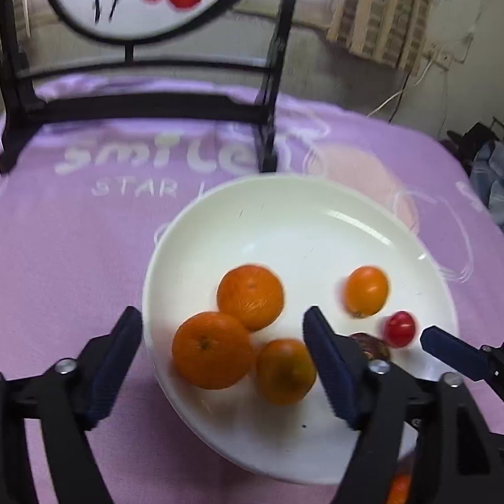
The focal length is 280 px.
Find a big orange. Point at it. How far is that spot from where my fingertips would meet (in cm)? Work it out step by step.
Where the fingertips would meet: pixel (221, 313), depth ≈ 13.1 cm
Big orange: pixel (212, 349), depth ≈ 13.7 cm
Forward = object depth − fingertip depth = 13.7 − 13.1 = 0.6 cm
Right of the fingertips ≈ -0.5 cm
Down from the fingertips ≈ 2.1 cm
Total distance = √(forward² + right² + down²) = √(0.6² + (-0.5)² + 2.1²) = 2.2 cm
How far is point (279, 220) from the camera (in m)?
0.25
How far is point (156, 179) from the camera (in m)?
0.27
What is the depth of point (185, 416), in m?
0.12
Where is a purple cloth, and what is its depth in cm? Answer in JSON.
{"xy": [23, 260], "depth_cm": 20.0}
